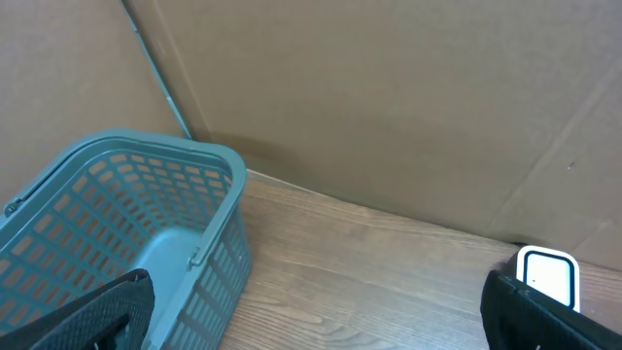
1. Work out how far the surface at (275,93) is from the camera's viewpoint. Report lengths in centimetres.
Approximately 60.2cm
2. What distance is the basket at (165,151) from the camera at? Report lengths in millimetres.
Approximately 487mm
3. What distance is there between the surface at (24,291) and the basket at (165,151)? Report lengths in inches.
Approximately 10.7in
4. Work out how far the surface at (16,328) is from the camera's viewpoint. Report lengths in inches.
Approximately 17.2in
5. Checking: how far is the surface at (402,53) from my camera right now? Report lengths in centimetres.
Approximately 44.0cm
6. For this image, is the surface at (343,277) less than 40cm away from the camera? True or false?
False
